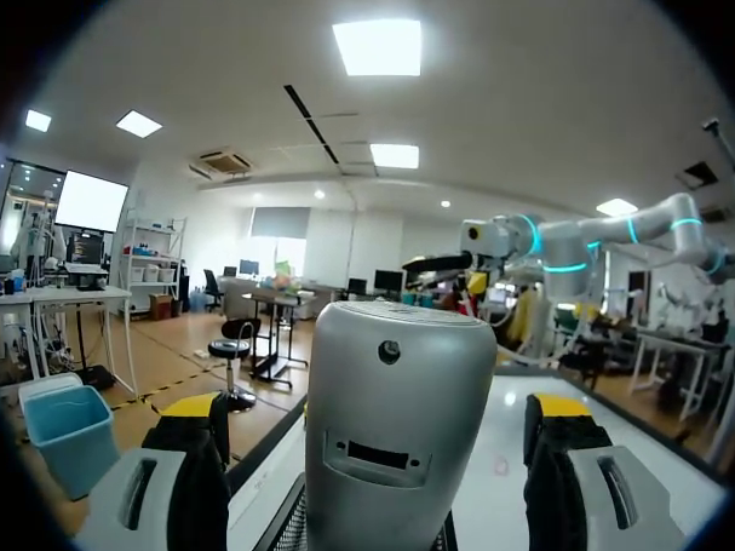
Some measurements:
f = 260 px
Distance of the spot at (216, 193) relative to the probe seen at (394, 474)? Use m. 5.82m
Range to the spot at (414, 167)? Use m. 3.35m
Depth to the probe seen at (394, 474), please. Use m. 0.05m
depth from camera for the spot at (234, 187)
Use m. 4.21m
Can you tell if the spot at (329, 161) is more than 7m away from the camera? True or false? false
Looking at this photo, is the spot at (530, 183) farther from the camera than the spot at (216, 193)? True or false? false
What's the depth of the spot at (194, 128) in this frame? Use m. 2.28m
